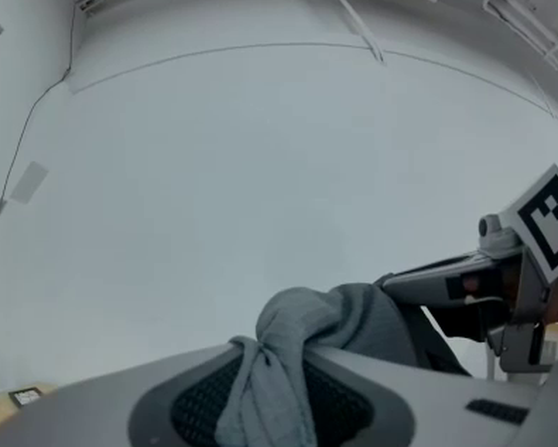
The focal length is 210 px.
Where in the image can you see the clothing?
(287, 374)

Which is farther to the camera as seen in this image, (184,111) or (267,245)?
(184,111)

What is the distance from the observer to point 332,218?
69.7 cm

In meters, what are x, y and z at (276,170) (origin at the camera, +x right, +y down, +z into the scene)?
(-0.009, -0.183, 0.725)

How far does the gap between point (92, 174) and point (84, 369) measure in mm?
744

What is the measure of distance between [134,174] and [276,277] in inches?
24.78

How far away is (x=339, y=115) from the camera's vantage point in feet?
2.667

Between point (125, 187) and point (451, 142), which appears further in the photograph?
point (451, 142)

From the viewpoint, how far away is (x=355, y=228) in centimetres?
69.6

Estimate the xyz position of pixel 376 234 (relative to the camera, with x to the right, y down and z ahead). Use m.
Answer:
(0.333, 0.033, 0.698)

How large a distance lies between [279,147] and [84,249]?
804 millimetres

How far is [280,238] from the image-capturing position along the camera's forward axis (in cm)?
66.6

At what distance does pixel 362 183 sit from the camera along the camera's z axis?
0.741m

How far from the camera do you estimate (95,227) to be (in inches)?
24.18

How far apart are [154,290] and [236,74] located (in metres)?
0.932

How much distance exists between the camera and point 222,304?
1.965 feet

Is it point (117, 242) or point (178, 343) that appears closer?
point (178, 343)

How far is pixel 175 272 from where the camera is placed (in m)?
0.610
